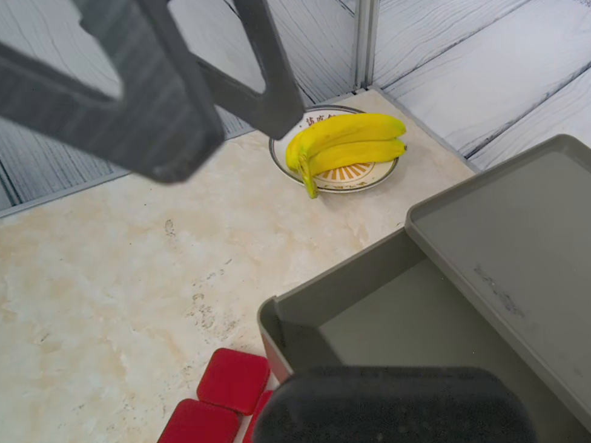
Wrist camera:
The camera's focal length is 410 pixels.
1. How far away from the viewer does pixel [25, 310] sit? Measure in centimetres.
50.3
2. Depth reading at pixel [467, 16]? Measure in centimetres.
57.9
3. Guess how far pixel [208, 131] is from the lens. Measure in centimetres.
8.2
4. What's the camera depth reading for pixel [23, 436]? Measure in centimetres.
41.6
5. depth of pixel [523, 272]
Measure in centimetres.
24.2
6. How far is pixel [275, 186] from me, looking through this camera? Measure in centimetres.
60.7
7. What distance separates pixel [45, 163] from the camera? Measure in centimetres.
64.3
